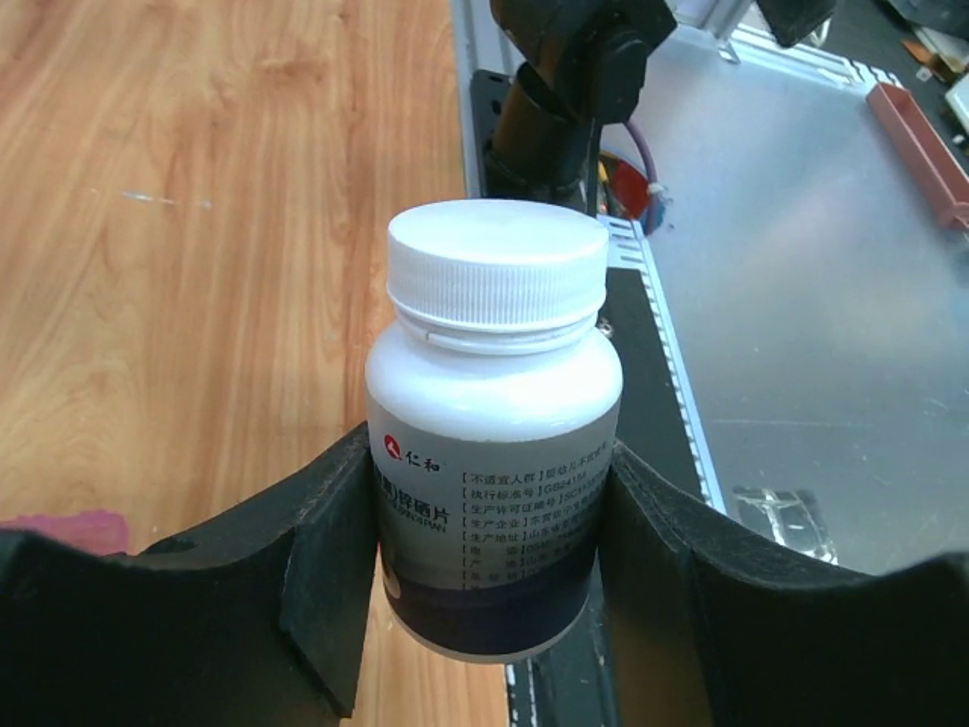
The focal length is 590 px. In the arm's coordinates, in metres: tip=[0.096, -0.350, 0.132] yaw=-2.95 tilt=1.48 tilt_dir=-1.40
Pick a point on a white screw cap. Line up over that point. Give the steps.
White screw cap: at (497, 273)
Spot straight below the gripper: (490, 442)
Error right in the image: about -0.017 m
Error up in the image: about -0.008 m, after correcting for the viewing angle (in raw pixels, the point is above the landing spot)
Image right, in the arm's axes = (cos(yaw), sin(yaw)) = (cos(-2.95), sin(-2.95)) = (-0.982, -0.190)
Image up, in the arm's axes = (-sin(yaw), cos(yaw)) = (0.190, -0.982)
Move = error right * image right + error up * image up = -0.017 * (-0.982, -0.190) + (-0.008) * (0.190, -0.982) = (0.015, 0.011) m
Goal = tip + move = (0.096, -0.350) + (0.015, 0.011) = (0.111, -0.339) m
Length of the move = sqrt(0.015^2 + 0.011^2) = 0.019 m
Lined up before the move (within 0.02 m)? 0.019 < 0.02, so yes
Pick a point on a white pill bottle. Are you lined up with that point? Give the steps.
White pill bottle: at (495, 379)
Spot straight below the gripper: (490, 442)
Error right in the image: about -0.013 m
Error up in the image: about -0.017 m, after correcting for the viewing angle (in raw pixels, the point is above the landing spot)
Image right, in the arm's axes = (cos(yaw), sin(yaw)) = (cos(-2.95), sin(-2.95)) = (-0.982, -0.190)
Image up, in the arm's axes = (-sin(yaw), cos(yaw)) = (0.190, -0.982)
Move = error right * image right + error up * image up = -0.013 * (-0.982, -0.190) + (-0.017) * (0.190, -0.982) = (0.010, 0.019) m
Goal = tip + move = (0.096, -0.350) + (0.010, 0.019) = (0.106, -0.331) m
Length of the move = sqrt(0.010^2 + 0.019^2) = 0.021 m
Lined up (within 0.02 m)? 0.021 >= 0.02, so no
